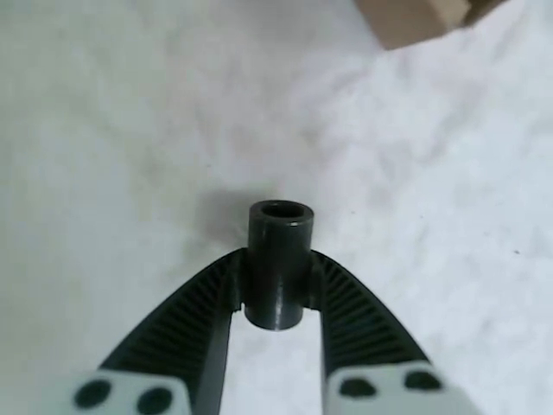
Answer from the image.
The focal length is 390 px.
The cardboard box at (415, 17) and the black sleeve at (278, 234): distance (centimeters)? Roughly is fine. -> 6 centimeters
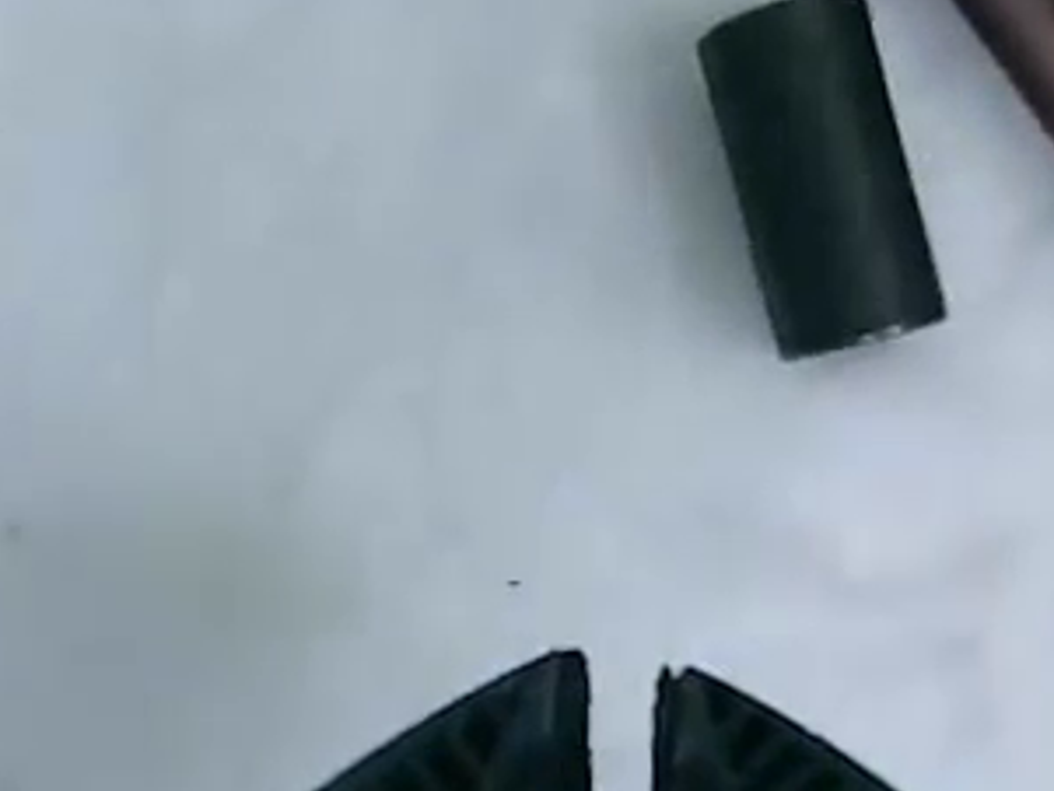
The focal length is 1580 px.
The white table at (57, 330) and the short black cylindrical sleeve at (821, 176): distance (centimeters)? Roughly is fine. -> 8 centimeters
